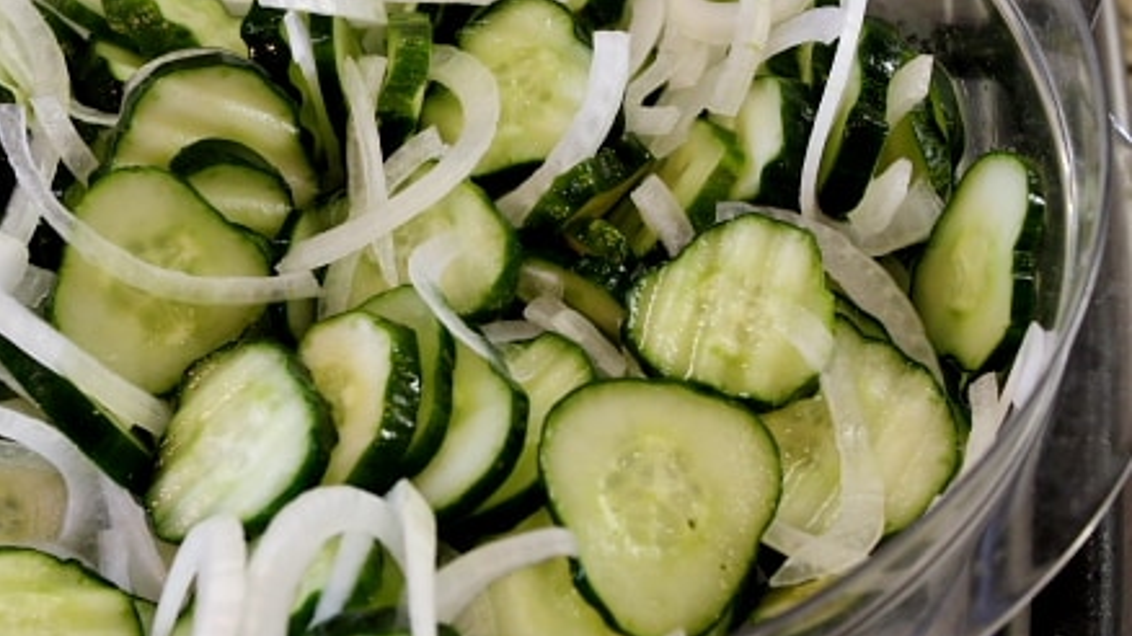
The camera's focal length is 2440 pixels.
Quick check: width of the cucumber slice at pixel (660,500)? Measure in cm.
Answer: 4.3
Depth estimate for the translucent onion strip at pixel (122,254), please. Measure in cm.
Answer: 42.4
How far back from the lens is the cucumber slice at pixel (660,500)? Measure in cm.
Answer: 39.4
